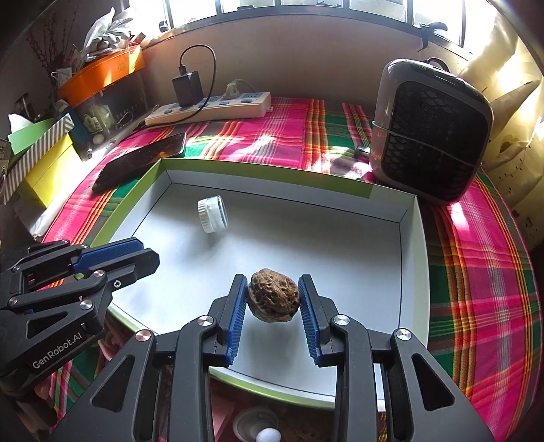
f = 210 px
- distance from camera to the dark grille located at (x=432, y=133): 0.122 meters
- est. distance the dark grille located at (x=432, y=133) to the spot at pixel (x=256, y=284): 0.179 meters
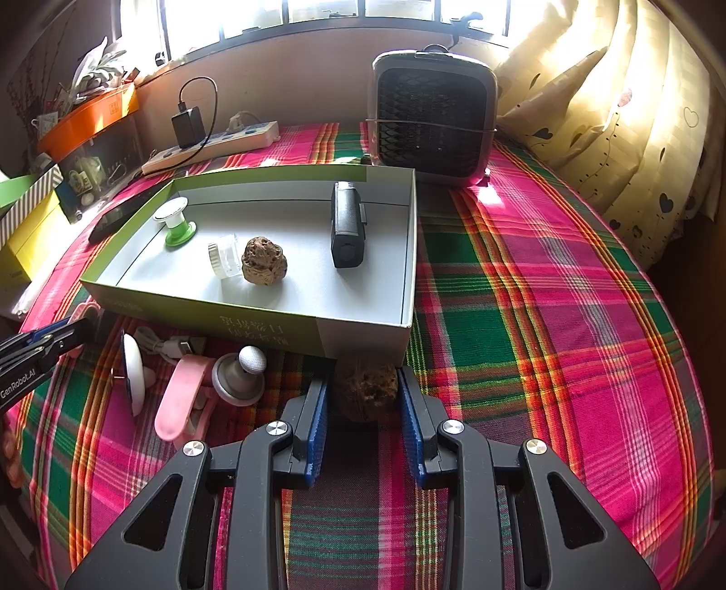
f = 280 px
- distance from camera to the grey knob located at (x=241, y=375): 0.110 meters
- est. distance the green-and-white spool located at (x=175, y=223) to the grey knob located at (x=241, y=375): 0.164 meters
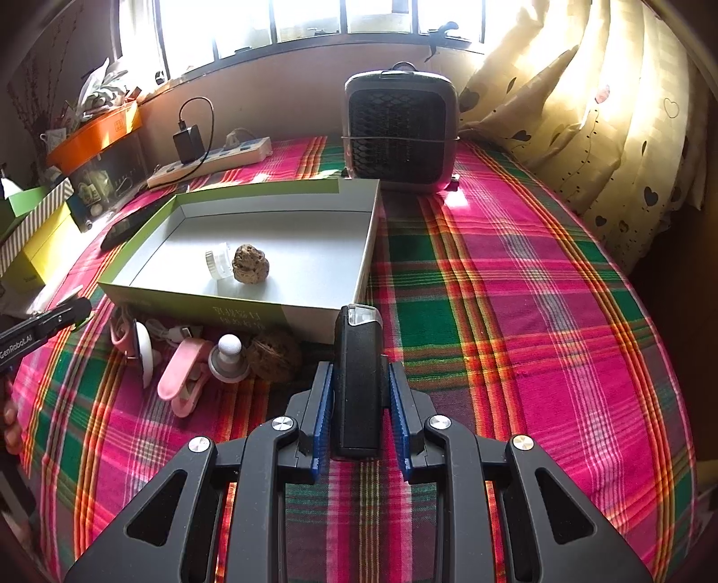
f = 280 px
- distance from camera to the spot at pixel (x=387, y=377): 0.111 meters
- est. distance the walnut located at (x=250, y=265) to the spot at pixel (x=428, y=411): 0.151 meters
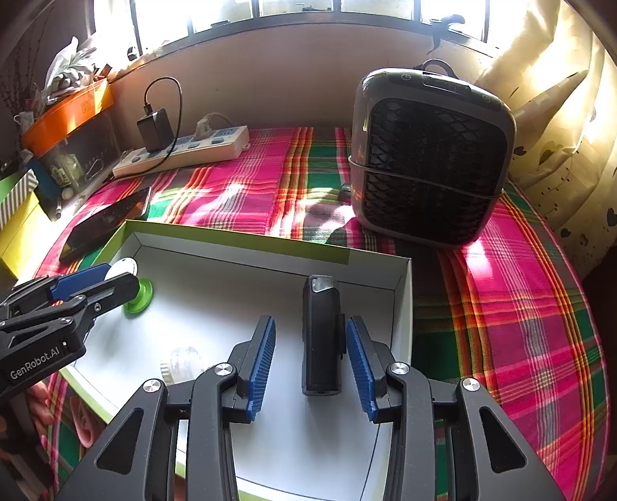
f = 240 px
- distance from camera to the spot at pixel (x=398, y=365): 0.078 meters
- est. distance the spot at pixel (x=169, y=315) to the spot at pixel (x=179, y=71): 0.477 meters
